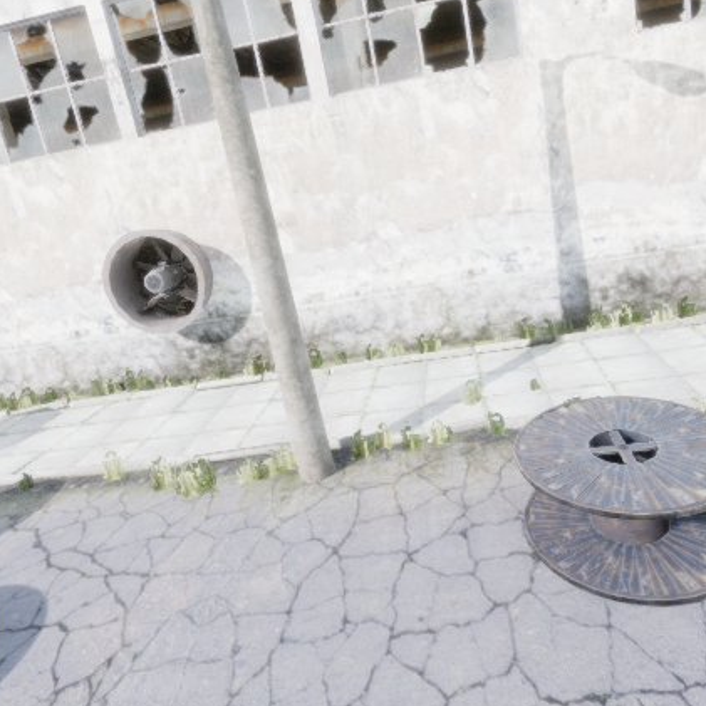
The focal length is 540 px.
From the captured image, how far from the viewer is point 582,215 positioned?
9954 mm

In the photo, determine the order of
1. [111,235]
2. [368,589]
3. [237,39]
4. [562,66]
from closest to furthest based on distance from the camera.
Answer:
[368,589], [562,66], [111,235], [237,39]

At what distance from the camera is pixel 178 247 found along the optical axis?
10.9m

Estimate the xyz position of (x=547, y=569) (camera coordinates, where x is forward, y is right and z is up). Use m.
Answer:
(5.27, 1.86, -2.02)

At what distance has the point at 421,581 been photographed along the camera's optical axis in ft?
18.1

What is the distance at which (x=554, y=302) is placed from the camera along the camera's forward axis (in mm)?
10671

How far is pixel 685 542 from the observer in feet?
16.8

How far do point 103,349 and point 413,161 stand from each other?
8247 millimetres

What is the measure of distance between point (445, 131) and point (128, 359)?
8.70m

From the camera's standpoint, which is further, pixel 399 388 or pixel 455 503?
pixel 399 388

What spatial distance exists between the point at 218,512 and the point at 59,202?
8.22 metres

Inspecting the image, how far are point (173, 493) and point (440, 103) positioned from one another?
318 inches

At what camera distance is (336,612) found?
5412 mm

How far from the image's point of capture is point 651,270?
1011cm

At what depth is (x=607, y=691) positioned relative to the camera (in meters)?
4.12

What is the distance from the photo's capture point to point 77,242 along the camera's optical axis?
1196 centimetres

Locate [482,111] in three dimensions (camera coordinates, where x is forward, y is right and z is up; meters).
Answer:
(9.58, 2.47, 4.60)

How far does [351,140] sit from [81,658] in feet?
28.7

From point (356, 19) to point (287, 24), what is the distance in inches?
519

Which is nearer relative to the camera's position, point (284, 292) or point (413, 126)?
point (284, 292)

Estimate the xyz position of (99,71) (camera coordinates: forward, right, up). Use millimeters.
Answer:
(22745, -10973, 12311)

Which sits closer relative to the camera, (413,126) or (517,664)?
(517,664)

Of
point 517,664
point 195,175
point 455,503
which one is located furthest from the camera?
point 195,175
